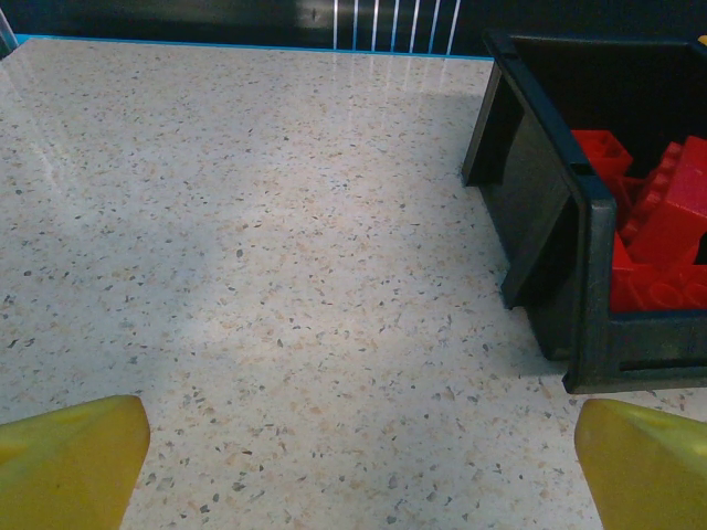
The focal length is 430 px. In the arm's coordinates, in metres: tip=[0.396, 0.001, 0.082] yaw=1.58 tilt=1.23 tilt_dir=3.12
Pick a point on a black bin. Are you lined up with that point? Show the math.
Black bin: at (636, 88)
Where the gripper would land if lowered vertically: (344, 508)
Error right in the picture ≈ 0.157 m
Error up in the picture ≈ 0.200 m
Picture right, in the arm's axes = (cos(yaw), sin(yaw)) = (cos(1.58), sin(1.58)) = (-0.009, 1.000)
Picture up, in the arm's axes = (-sin(yaw), cos(yaw)) = (-1.000, -0.009)
Move = error right × picture right + error up × picture up = 0.157 × (-0.009, 1.000) + 0.200 × (-1.000, -0.009) = (-0.201, 0.155) m
Target = tip + move = (0.396, 0.001) + (-0.201, 0.155) = (0.195, 0.156) m
Length of the move = √((-0.201)² + 0.155²) = 0.254 m
Lined up (within 0.02 m)? 0.254 ≥ 0.02, so no
